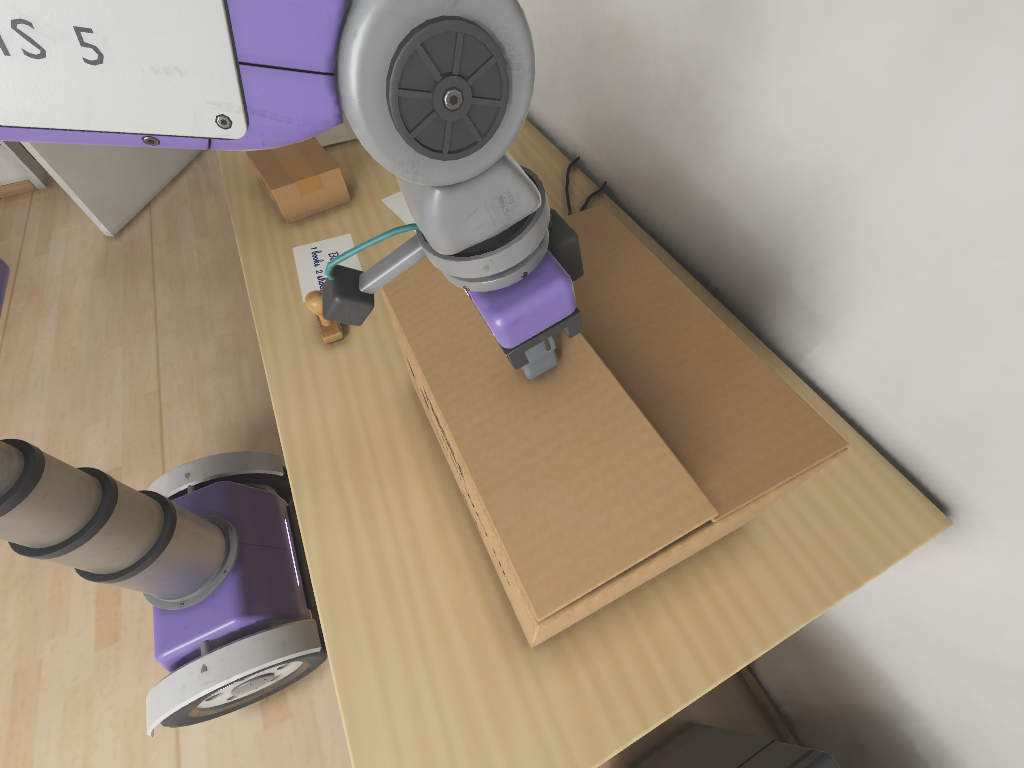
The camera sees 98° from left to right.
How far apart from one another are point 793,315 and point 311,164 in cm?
86.1

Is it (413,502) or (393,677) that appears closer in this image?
(393,677)

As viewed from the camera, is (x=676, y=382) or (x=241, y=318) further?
(x=241, y=318)

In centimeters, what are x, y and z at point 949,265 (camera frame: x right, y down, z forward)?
(43.5, -11.8, 44.1)

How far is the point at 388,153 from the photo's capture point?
0.15 m

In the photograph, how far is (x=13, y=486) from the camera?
23.12 inches

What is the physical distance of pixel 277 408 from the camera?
61.5 cm

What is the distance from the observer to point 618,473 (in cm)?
31.1

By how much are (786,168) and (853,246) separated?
12.7 cm

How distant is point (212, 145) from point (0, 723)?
1.80 metres

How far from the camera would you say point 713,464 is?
34.0 centimetres

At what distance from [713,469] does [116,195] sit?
9.707ft

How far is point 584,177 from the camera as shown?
36.32 inches

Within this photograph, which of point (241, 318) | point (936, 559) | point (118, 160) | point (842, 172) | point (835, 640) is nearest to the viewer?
point (842, 172)

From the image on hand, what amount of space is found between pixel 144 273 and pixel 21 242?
0.76 meters

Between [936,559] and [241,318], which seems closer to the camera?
[936,559]

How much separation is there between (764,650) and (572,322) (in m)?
0.42

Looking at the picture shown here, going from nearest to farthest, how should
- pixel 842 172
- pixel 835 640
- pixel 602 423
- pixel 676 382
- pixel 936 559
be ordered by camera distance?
1. pixel 602 423
2. pixel 676 382
3. pixel 842 172
4. pixel 936 559
5. pixel 835 640

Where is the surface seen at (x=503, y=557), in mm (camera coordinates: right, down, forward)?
(-6, 128, 328)

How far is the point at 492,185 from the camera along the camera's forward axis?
0.605 ft

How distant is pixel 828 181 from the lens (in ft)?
1.69

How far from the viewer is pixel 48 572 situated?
4.312ft

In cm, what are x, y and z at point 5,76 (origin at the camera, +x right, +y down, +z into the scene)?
(-12.3, -7.5, 10.8)
